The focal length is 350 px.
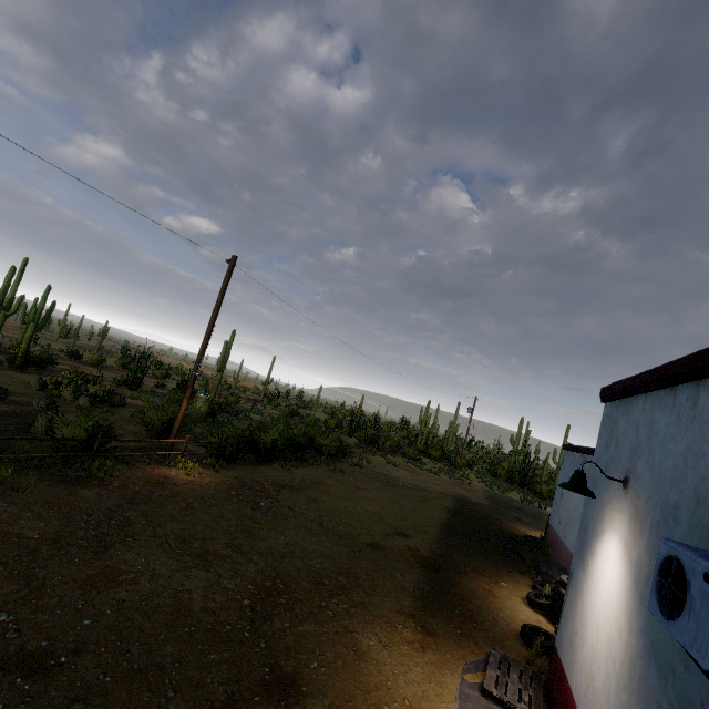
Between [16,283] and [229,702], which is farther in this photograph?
[16,283]

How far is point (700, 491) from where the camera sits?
307 cm

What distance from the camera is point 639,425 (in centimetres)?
459

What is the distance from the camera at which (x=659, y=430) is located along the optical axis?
4039 mm

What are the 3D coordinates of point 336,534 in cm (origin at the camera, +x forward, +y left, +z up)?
(955, 49, -485)

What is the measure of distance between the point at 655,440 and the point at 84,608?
7524 mm

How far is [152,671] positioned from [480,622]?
6.06m

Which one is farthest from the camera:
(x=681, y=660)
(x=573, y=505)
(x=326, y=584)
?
(x=573, y=505)

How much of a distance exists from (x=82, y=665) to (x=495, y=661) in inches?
234

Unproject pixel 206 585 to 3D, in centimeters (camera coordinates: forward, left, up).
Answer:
(587, 245, -383)

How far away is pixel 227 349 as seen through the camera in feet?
114

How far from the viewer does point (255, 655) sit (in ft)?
15.7

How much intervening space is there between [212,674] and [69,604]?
7.28 ft

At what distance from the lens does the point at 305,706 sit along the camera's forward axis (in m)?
4.25

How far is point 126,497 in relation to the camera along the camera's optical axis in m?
8.54

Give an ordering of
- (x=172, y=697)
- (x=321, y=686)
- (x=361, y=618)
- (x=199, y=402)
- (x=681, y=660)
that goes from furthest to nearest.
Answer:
(x=199, y=402) > (x=361, y=618) > (x=321, y=686) > (x=172, y=697) > (x=681, y=660)

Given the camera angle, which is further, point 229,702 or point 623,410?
point 623,410

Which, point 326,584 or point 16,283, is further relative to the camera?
point 16,283

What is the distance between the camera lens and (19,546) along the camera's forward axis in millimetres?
5668

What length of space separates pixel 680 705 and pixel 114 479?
36.8 ft

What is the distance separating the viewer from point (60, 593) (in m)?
4.92

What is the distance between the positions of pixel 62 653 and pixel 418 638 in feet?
16.8

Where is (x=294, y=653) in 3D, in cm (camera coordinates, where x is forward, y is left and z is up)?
(504, 86, -424)
